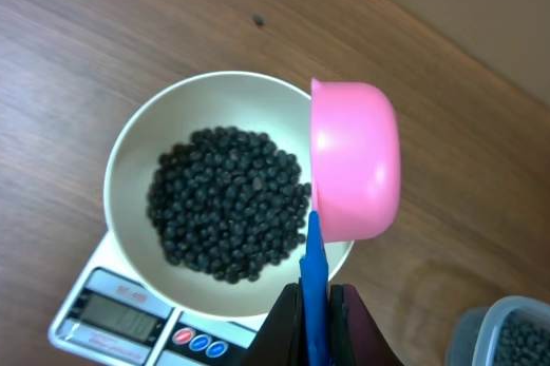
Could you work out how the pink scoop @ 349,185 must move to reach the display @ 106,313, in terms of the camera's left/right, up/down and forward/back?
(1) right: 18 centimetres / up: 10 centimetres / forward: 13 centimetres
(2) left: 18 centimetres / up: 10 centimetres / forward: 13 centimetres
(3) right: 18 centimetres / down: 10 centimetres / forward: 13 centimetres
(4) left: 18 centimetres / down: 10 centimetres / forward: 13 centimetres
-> 4
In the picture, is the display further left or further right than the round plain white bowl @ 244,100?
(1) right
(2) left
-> 2
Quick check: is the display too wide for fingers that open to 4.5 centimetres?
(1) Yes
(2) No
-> 2
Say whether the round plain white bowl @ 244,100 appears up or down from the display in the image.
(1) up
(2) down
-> 1
